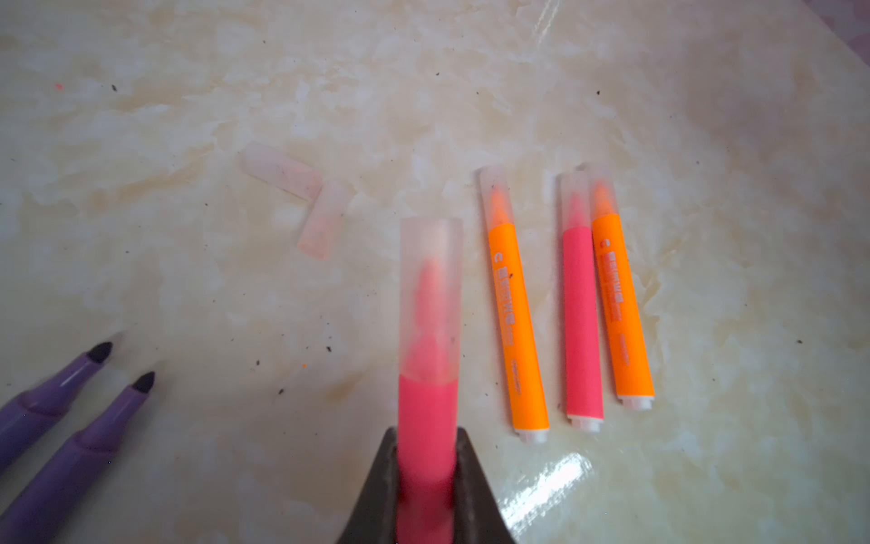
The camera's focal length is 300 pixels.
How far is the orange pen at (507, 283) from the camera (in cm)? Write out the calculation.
True span ≈ 13.8 cm
Opposite edges: (488, 166), (534, 442)
Apparent span = √((534 − 488)² + (442 − 166)²) = 280 px
Distance = focal length × true span ÷ apparent span = 300 × 13.8 ÷ 280 = 14.8 cm
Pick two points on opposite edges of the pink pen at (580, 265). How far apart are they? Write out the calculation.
True span ≈ 13.8 cm
Opposite edges: (578, 170), (585, 431)
Apparent span = √((585 − 578)² + (431 − 170)²) = 261 px
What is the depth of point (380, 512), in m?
0.057
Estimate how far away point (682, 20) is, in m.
0.286
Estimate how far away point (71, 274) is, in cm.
13.2
